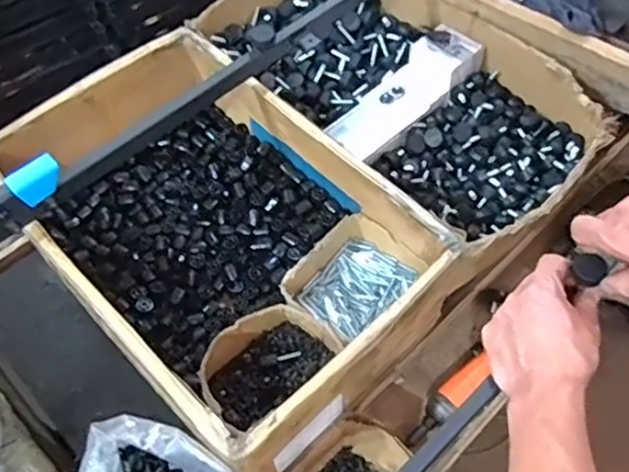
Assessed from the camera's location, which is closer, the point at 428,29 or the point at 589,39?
the point at 589,39

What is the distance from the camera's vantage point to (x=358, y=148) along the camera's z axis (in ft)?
2.983

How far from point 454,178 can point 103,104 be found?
50.7 cm

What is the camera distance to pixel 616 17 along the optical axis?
921 millimetres

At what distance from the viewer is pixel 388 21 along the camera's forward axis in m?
1.050

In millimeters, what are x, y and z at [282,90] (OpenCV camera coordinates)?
(-50, -227, 997)

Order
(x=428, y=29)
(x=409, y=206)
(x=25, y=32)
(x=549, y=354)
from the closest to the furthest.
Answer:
(x=549, y=354)
(x=409, y=206)
(x=428, y=29)
(x=25, y=32)

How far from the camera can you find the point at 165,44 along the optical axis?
92.2cm

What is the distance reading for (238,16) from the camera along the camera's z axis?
1.051 metres

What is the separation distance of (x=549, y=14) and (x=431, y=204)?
1.078ft

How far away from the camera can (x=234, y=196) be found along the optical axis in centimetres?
91.2

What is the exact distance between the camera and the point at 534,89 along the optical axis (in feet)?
3.117

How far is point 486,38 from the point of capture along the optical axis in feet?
3.167

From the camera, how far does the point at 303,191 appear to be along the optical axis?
0.895m

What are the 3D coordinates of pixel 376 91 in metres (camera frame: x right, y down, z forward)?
(0.093, -0.217, 0.956)

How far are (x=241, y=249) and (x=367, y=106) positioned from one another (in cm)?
28.1

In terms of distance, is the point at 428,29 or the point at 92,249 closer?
the point at 92,249

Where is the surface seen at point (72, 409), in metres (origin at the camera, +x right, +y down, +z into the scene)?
(-0.313, 0.224, 0.834)

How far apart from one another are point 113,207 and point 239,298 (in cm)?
23.2

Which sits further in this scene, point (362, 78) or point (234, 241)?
point (362, 78)

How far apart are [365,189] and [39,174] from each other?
38.0 cm

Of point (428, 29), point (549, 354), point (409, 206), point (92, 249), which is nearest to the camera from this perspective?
point (549, 354)

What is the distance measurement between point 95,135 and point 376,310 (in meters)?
0.450
